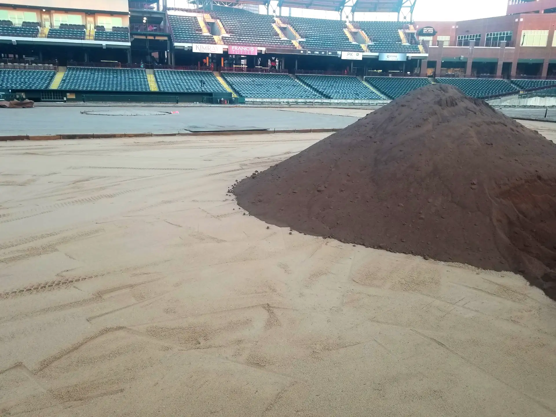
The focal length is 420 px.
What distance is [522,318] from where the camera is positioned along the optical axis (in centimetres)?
395

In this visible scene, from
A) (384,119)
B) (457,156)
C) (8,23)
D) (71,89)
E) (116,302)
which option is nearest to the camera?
(116,302)

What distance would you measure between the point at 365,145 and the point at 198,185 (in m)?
3.57

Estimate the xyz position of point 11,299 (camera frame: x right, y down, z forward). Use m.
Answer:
(-2.55, 0.88, 4.02)

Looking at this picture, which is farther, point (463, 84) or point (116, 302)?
point (463, 84)

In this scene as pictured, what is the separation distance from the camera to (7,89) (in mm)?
31859

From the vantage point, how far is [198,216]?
6.63 metres

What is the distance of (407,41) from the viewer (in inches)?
2058

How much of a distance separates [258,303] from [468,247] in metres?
2.81

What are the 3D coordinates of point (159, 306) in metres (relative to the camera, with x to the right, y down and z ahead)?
(-1.12, 0.93, 3.98)

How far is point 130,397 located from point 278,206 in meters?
4.21

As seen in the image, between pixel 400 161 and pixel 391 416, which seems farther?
pixel 400 161

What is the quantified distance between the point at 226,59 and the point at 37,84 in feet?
72.1

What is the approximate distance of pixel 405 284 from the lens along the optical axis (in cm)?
454

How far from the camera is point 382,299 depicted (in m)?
4.21

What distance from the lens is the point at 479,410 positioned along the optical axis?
2.84 m

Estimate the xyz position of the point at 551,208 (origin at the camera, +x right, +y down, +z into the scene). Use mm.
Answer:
(3644, -6, 5594)

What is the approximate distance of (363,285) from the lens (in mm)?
4504

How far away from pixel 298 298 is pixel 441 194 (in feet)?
9.40

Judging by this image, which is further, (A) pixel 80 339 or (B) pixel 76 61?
(B) pixel 76 61

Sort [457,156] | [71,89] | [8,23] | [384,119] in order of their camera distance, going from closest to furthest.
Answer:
[457,156], [384,119], [71,89], [8,23]

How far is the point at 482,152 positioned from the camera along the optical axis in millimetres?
6270

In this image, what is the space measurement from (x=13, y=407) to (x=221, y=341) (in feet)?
4.82
